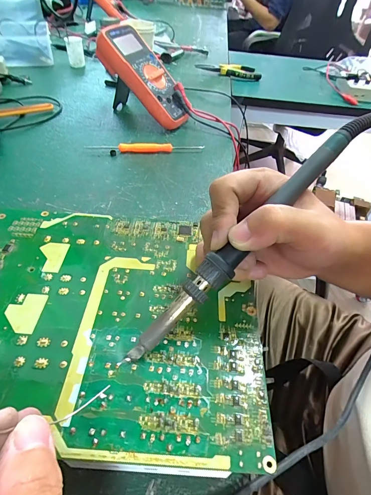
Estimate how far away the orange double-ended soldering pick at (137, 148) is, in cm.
44.1
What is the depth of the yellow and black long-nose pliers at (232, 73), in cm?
70.0
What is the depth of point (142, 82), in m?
0.456
